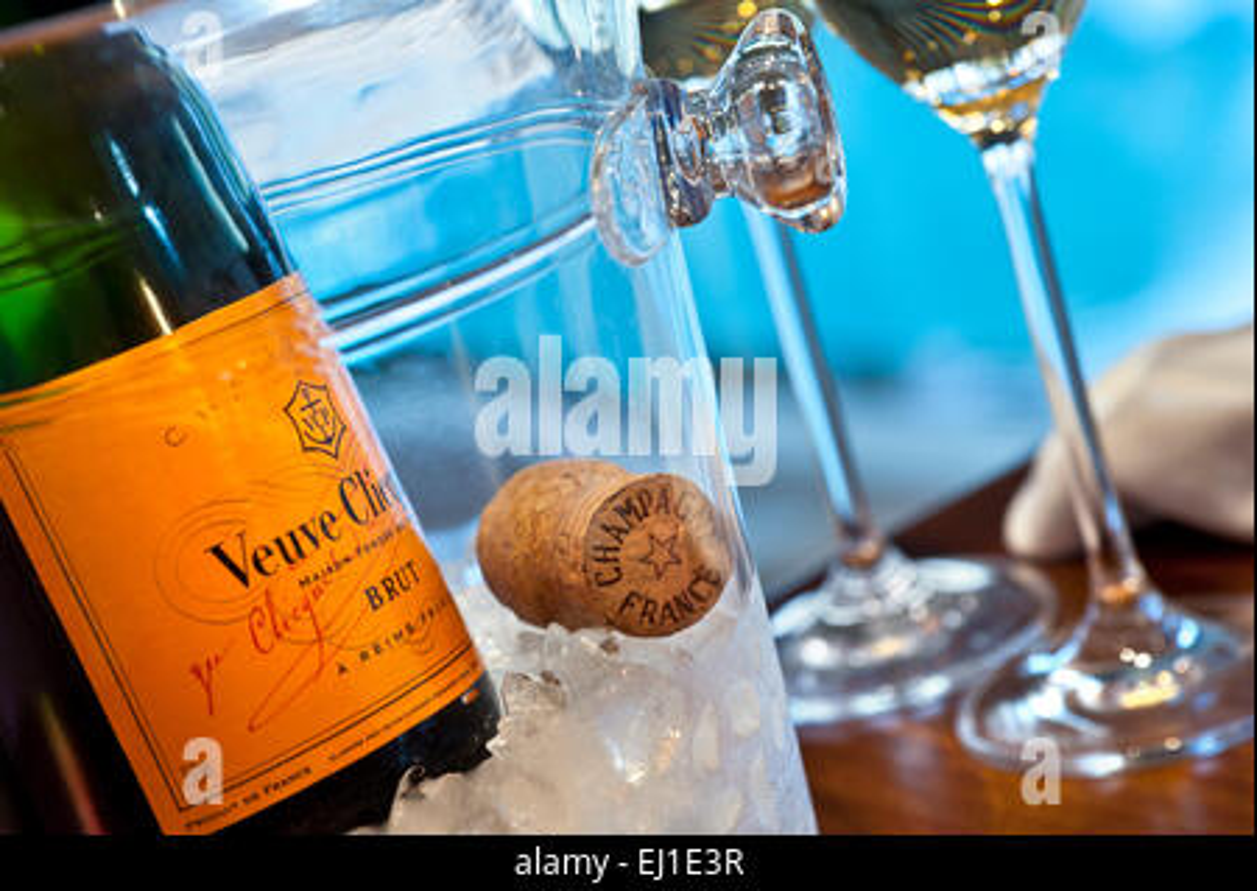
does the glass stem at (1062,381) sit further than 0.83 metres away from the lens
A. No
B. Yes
A
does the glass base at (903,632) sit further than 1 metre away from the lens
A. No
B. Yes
A
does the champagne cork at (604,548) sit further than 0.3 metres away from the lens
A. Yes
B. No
A
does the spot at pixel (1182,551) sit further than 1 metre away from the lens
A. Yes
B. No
B
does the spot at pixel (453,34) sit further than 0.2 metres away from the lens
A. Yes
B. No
A
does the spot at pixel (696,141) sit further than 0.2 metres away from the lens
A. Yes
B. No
A
